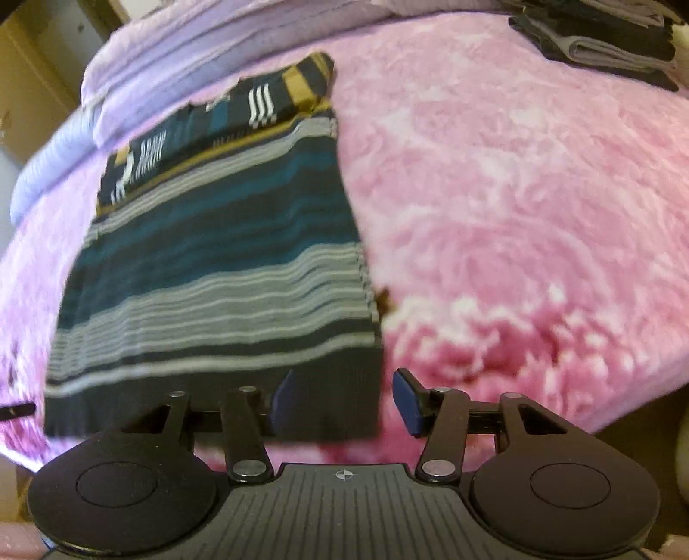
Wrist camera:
Estimate depth: the sweater at (224,259). (Unit: m) Return JSON. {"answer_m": 0.270}
Check whether the distance from the camera to the blanket at (517,194) is below 0.1 m. Return JSON. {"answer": false}
How far off is point (252,327) from whoever took this picture? (Unit: m) Return JSON. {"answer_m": 0.223}
Not the pixel distance, the real one: how far is point (271,121) from the blanket at (517,194)? (Unit: m) Return JSON. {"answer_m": 0.318}
whats closer to the camera point (388,398) or point (173,335)
Return JSON. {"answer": "point (388,398)"}
From the camera, how far is point (230,181)? (Unit: m) Return JSON. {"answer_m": 0.332}
Depth check: is point (271,121) in front of point (361,29) from the camera's point of view? Return JSON. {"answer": true}
How far away from the viewer does point (419,335) sit? (Unit: m) Return JSON. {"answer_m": 0.194}
